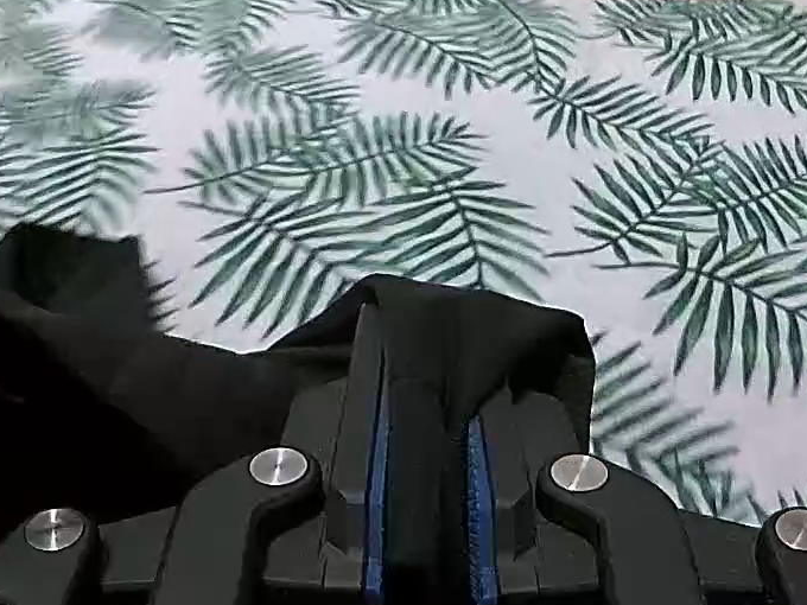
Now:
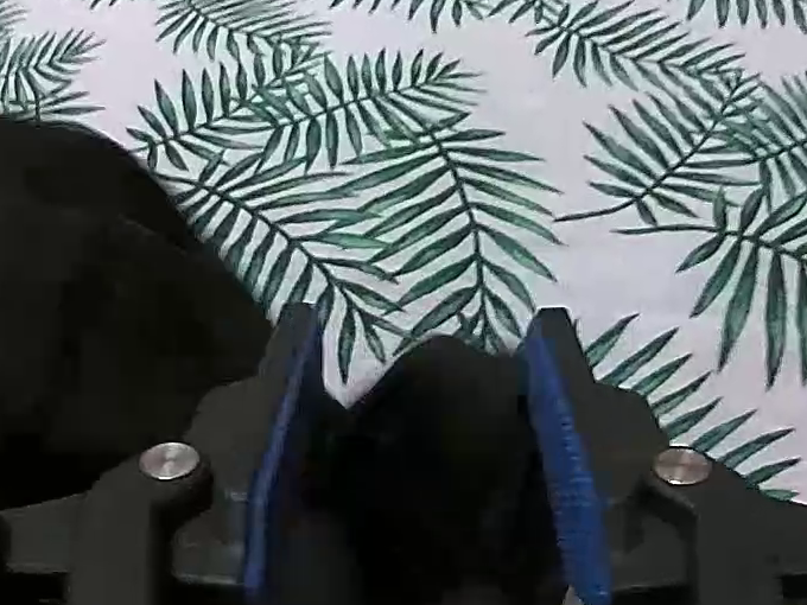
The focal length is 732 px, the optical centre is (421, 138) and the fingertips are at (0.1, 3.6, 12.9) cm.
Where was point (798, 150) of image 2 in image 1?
[753, 204]
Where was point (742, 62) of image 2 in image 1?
[710, 130]
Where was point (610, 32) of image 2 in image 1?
[599, 103]
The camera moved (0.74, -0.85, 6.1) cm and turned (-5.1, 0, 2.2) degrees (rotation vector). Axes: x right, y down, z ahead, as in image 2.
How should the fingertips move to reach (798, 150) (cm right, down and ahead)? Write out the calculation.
Match in image 1: (753, 204)
Lens distortion: too large to triangulate
Depth by eye: about 28.1 cm
Right of the camera: about 16.0 cm
Down from the camera: about 0.5 cm
From the fingertips = (right, down, depth) - fingertips = (16.0, 0.5, 28.1) - (0.1, 3.6, 12.9) = (15.9, -3.1, 15.2) cm
Between the fingers? no
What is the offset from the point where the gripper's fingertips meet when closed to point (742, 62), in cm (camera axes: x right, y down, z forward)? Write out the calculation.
Match in image 1: (710, 130)
Lens distortion: too large to triangulate
Depth by eye: about 32.8 cm
Right of the camera: about 15.5 cm
Down from the camera: about -3.7 cm
From the fingertips = (right, down, depth) - fingertips = (15.5, -3.7, 32.8) - (0.1, 3.6, 12.9) = (15.4, -7.3, 19.9) cm
Between the fingers? no
